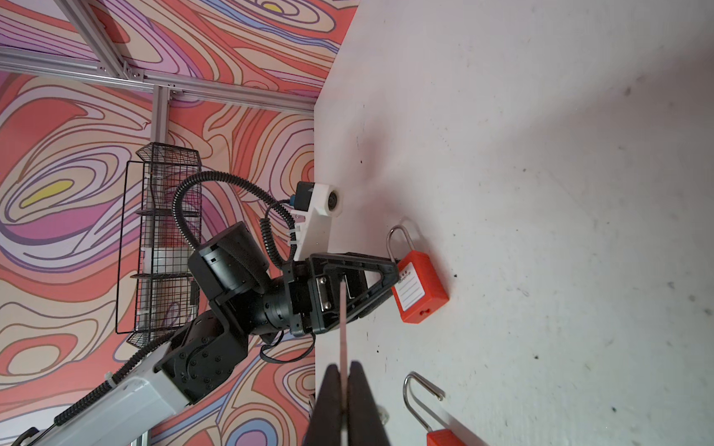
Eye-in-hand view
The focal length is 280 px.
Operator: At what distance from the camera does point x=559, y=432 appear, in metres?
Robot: 0.153
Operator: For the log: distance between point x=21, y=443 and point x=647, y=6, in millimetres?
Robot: 598
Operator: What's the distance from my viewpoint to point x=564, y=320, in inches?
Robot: 5.9
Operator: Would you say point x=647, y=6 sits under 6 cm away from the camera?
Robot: No
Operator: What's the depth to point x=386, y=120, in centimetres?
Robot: 34.3
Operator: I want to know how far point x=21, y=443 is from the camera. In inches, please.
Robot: 11.2
